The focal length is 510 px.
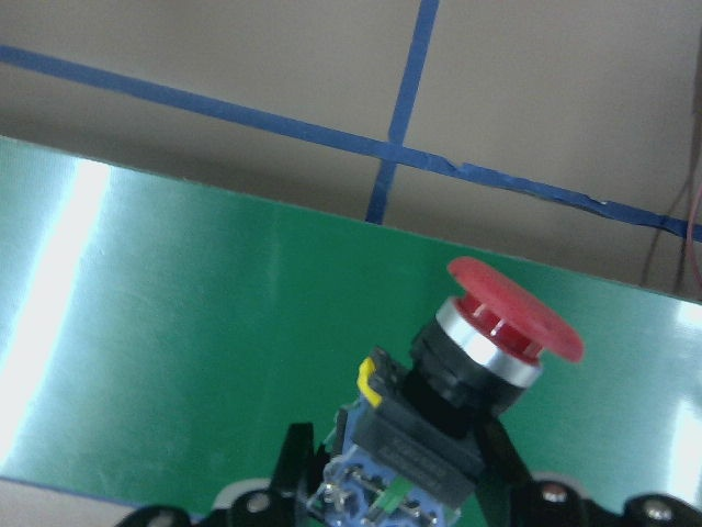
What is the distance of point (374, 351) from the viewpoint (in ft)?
0.509

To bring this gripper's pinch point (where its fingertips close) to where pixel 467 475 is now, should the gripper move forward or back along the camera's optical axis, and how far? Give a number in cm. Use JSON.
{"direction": "back", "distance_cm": 2.8}

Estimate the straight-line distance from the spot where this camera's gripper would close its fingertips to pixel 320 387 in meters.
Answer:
0.078

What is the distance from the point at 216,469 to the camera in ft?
0.768

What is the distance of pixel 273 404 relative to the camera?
23.3cm

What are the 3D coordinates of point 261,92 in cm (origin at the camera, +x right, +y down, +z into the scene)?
(-5.1, -9.7, 28.7)

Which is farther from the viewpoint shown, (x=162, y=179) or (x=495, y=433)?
(x=162, y=179)

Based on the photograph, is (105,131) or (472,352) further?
(105,131)

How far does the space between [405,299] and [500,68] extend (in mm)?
153

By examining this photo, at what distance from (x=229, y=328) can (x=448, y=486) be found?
0.129 metres

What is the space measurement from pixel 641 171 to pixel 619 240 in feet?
0.139

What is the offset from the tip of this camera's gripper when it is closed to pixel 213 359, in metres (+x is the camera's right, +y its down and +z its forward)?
(-0.075, -0.015, 0.070)

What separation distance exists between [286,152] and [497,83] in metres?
0.127

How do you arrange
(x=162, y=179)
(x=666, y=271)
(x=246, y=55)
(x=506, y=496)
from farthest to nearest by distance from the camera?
(x=666, y=271), (x=246, y=55), (x=162, y=179), (x=506, y=496)

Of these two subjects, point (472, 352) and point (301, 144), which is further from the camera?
point (301, 144)

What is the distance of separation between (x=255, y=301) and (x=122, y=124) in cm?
14.0

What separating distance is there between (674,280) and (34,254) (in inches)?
13.62

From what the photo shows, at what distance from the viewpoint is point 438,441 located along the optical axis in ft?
0.434

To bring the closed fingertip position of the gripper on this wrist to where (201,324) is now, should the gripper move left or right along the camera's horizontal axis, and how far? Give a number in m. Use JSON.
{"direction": "left", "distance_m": 0.080}

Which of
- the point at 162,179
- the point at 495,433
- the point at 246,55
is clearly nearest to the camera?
the point at 495,433

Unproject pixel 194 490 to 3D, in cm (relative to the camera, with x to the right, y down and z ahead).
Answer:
(-7.3, 10.4, 23.4)

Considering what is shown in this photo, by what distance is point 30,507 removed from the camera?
30.3 centimetres

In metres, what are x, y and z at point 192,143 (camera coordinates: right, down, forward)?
(-0.090, -0.069, 0.288)

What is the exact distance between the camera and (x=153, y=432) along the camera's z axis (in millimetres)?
231

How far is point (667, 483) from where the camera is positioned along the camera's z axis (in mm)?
246

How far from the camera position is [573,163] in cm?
29.8

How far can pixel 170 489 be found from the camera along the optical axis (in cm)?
23.3
